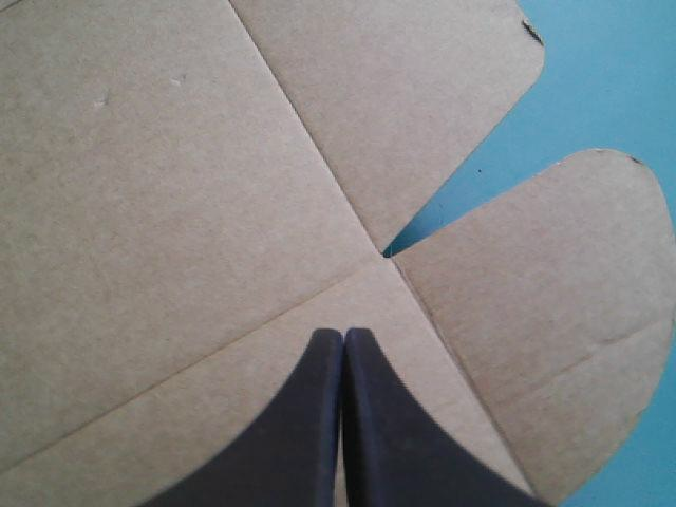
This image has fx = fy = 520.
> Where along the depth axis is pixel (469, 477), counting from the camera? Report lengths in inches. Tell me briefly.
In this image, the depth of pixel (469, 477) is roughly 2.6 in.
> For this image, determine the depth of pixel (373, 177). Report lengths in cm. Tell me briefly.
Pixel (373, 177) lies at roughly 25.9 cm from the camera.
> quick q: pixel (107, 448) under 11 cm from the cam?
no
